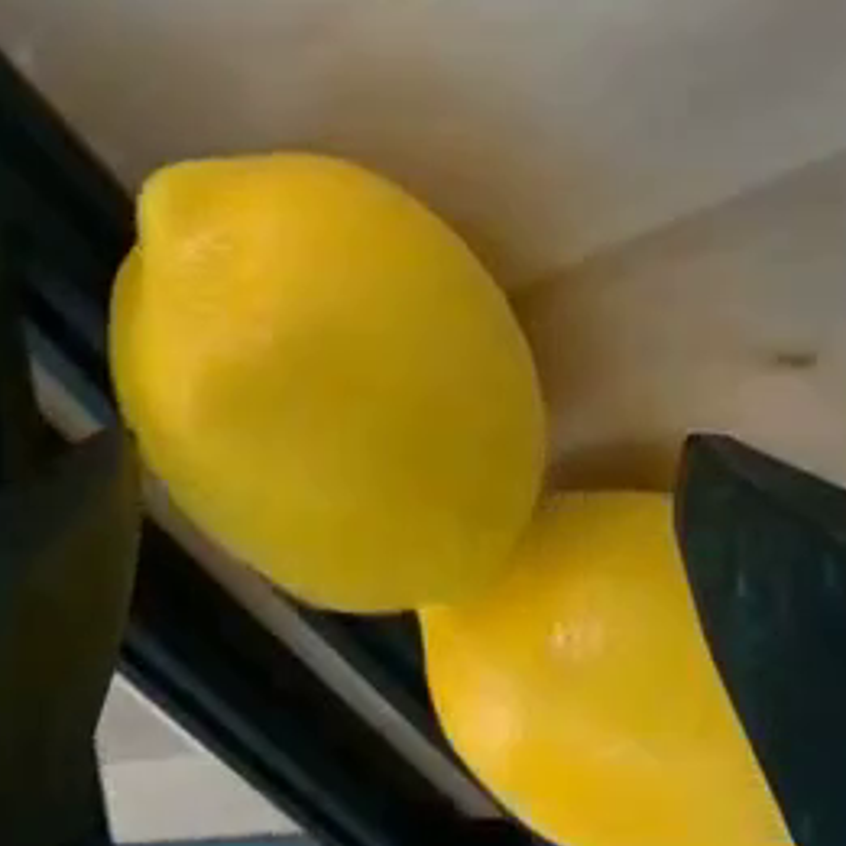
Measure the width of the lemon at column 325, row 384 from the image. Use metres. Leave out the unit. 0.053
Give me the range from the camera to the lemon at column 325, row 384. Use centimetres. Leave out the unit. 12.1
